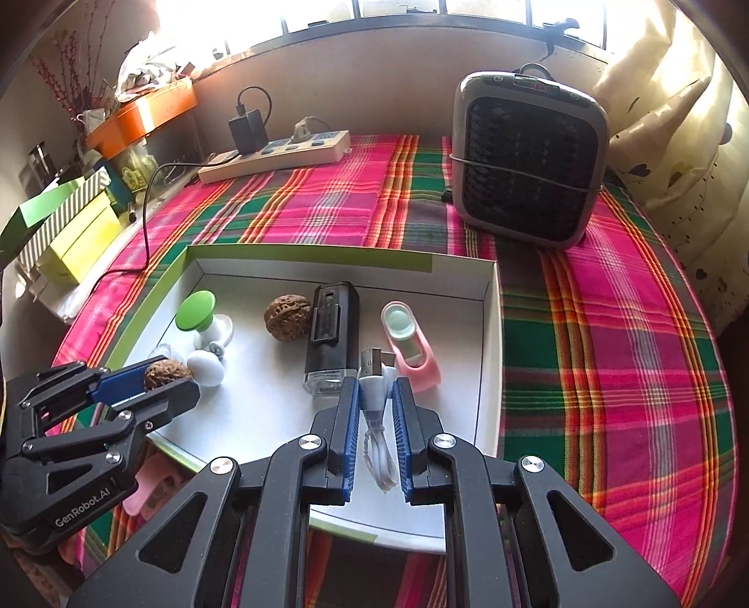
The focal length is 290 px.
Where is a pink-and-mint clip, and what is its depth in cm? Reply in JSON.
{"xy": [414, 358], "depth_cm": 13.8}
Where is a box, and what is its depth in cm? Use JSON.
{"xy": [261, 406], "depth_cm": 15.2}
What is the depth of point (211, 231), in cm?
28.2
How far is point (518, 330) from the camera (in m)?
0.165
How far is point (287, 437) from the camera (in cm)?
14.0
